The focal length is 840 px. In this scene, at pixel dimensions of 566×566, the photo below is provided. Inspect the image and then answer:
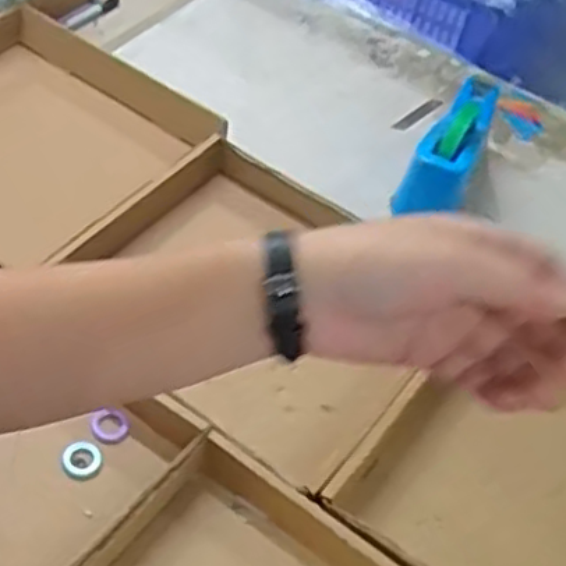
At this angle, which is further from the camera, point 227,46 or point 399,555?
point 227,46

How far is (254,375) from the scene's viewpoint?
36.42 inches

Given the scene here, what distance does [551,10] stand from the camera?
4.400ft

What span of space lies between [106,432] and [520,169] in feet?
2.225

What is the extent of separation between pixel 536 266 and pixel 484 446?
0.552 metres

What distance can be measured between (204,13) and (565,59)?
22.30 inches

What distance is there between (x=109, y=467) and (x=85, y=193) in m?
0.483

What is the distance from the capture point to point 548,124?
4.104 ft

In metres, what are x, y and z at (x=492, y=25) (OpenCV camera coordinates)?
(0.306, -0.382, 1.312)

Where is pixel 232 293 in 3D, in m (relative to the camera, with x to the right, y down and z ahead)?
(-0.022, 0.004, 0.353)

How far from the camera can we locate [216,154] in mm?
1071

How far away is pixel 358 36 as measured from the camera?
1.350 metres

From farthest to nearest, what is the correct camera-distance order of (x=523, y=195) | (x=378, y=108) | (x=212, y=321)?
(x=378, y=108), (x=523, y=195), (x=212, y=321)

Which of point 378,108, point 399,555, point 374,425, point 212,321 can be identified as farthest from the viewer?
point 378,108

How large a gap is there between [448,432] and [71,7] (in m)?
0.866

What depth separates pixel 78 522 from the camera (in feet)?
2.456

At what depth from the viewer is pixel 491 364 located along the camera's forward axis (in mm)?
387

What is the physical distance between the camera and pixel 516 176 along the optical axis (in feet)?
3.841

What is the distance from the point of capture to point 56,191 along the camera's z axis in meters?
1.159

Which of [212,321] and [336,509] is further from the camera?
[336,509]

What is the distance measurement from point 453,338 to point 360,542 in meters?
0.405

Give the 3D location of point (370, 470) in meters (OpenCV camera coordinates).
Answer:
(0.083, 0.183, 0.832)
